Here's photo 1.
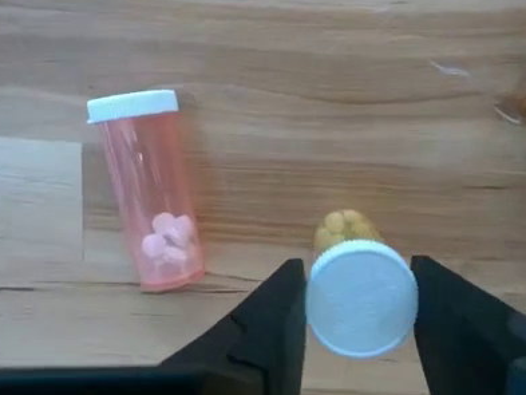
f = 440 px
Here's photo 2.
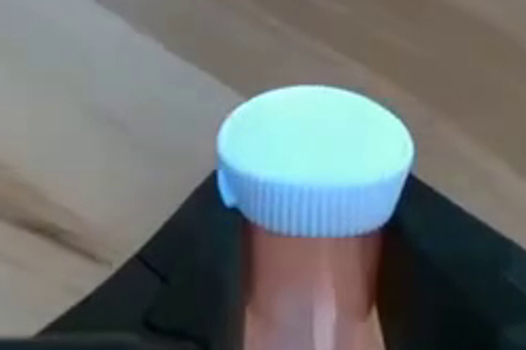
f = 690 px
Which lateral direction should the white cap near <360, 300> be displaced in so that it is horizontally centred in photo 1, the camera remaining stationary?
Left.
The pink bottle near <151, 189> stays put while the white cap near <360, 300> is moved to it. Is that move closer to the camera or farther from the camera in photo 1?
Farther.
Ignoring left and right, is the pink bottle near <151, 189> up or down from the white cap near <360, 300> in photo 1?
Up.
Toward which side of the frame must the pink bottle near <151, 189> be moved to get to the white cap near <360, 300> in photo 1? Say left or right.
Right.
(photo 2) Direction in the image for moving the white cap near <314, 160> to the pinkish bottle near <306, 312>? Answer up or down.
Down.
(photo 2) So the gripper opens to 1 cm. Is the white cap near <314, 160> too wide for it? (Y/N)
Y.
